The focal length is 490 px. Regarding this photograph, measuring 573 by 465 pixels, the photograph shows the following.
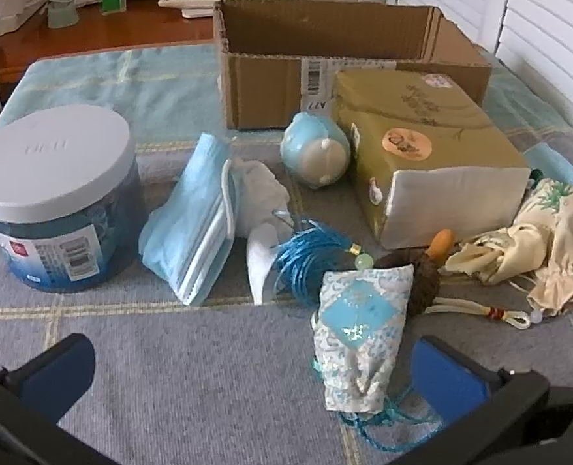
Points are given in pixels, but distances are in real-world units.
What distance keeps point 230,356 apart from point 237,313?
0.089ft

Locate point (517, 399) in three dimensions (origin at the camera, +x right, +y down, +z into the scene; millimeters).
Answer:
(43, 31, 79)

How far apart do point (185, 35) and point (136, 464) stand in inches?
25.57

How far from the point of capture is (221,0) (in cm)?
42.6

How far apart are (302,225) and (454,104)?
0.136 m

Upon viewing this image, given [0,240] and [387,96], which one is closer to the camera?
[0,240]

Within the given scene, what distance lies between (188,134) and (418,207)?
201mm

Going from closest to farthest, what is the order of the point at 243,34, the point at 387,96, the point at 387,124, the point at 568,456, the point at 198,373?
the point at 568,456 → the point at 198,373 → the point at 387,124 → the point at 387,96 → the point at 243,34

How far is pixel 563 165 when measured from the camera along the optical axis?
311mm

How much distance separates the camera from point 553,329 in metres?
0.253

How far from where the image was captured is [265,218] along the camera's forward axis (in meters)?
0.271

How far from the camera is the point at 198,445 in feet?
0.661

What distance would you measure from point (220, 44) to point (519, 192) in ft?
0.779

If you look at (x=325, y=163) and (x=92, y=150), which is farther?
(x=325, y=163)

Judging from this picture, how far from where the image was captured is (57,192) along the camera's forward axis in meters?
0.219

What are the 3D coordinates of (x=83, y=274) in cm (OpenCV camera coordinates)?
(-11.3, 2.4, 25.5)

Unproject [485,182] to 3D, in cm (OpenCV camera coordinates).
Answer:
(11.8, -2.9, 27.0)

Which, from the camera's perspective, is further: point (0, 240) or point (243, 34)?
point (243, 34)

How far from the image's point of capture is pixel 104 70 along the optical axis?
18.52 inches

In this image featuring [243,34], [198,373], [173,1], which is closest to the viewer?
[198,373]

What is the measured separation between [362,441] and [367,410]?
0.068 ft

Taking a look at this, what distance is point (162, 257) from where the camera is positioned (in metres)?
0.254

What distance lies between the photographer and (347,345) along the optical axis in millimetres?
220
